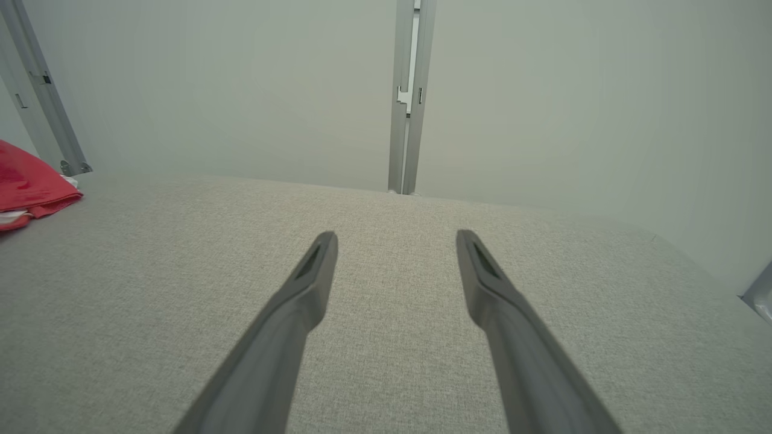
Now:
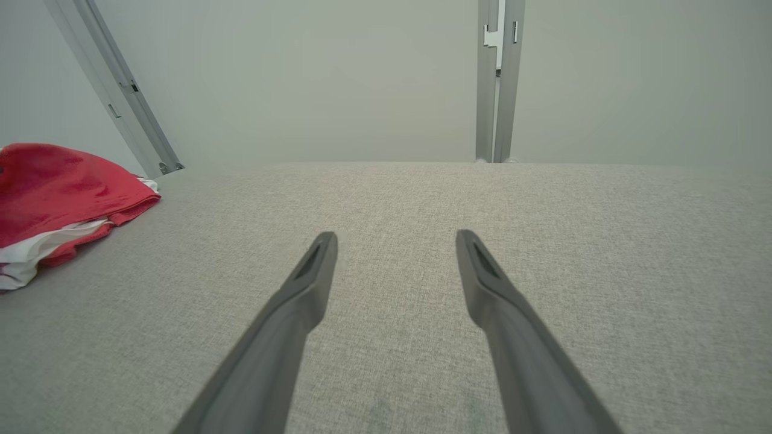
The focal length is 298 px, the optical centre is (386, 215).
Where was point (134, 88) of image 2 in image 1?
[46, 79]
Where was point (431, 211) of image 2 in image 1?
[337, 224]
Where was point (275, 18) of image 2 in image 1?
[216, 43]
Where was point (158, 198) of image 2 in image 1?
[80, 195]
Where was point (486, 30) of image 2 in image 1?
[399, 90]
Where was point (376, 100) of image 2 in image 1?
[305, 130]
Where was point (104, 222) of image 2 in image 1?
[23, 213]
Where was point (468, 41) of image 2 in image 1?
[383, 96]
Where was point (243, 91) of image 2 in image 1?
[173, 102]
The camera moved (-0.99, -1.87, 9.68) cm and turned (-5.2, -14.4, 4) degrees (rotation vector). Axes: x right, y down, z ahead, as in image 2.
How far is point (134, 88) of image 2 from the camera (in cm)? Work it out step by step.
In image 1: (46, 79)
Lens distortion: too large to triangulate
Depth by eye ~ 82.2 cm
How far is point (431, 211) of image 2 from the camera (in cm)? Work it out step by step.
In image 1: (337, 224)
Lens distortion: small
With the camera's turn undone = (337, 224) rotated by (5.2, 14.4, -4) degrees = (412, 198)
Parallax in x = 412 - 431 = -19 px
Pixels from centre = 412 - 386 = 26 px
Depth = (focal length * move right - pixels from centre * move ahead) / parallax = (298 * (-0.99) - 26 * 9.68) / (-19) = (-295.02 - 251.68) / (-19) = -546.7 / (-19) = 28.8 cm
